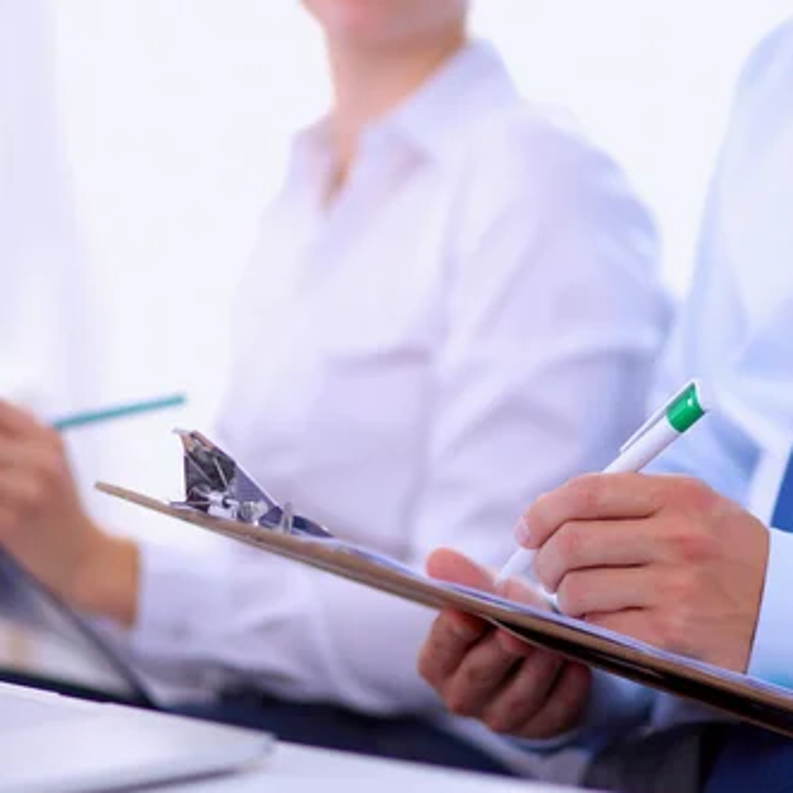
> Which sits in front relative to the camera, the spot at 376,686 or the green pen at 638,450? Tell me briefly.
The green pen at 638,450 is nearer the lens.
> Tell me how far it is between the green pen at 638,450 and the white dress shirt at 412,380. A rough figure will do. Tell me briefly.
Looks like 32 cm.
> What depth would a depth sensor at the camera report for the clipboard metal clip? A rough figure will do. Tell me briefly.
About 85 cm from the camera.
